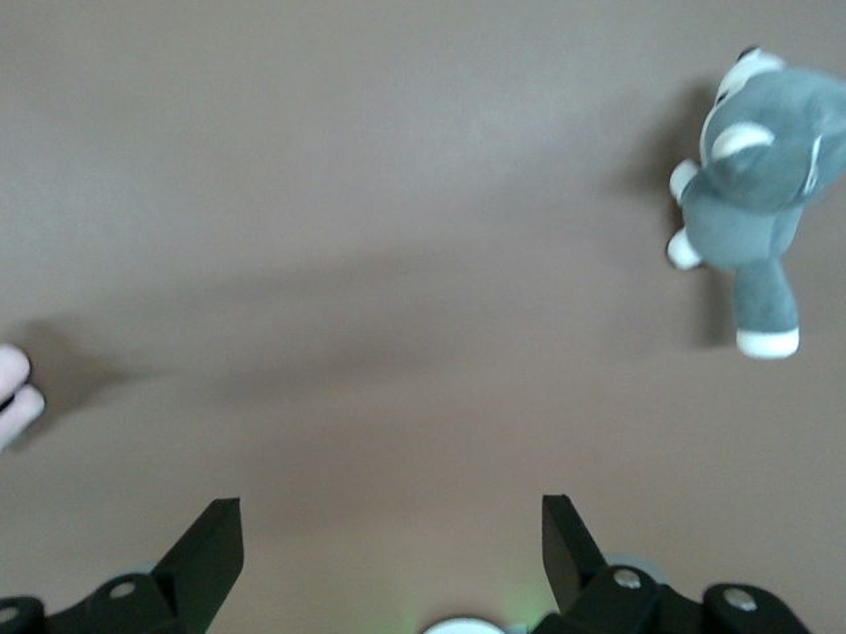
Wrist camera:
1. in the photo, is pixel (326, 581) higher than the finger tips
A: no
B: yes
A
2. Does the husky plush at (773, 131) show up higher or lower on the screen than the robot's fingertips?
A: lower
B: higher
B
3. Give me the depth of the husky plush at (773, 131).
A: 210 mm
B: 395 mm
B
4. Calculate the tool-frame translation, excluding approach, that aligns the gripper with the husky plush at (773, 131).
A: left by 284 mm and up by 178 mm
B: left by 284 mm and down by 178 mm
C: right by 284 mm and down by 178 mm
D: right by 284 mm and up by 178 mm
D
